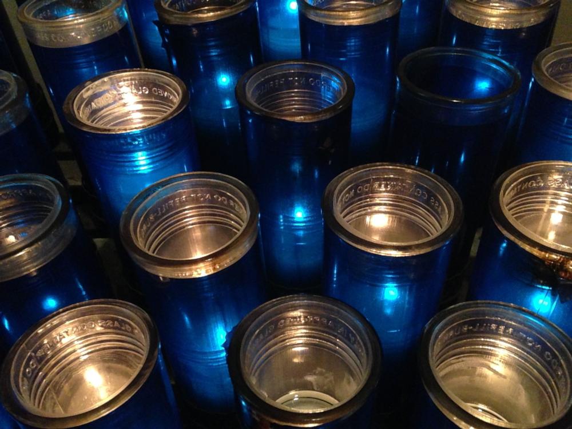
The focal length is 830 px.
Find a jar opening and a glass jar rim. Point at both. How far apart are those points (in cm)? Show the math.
Jar opening: pixel (79, 360), depth ~ 43.4 cm
Glass jar rim: pixel (197, 262), depth ~ 41.1 cm
Gap in the image plane ~ 8.3 cm
Depth gap = 43.4 - 41.1 = 2.3 cm
Distance = sqrt(gap in the image plane**2 + depth gap**2) = sqrt(8.3**2 + 2.3**2) = 8.6 cm
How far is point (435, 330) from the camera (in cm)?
40.1
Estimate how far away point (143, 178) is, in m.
0.48
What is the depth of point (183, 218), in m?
0.48
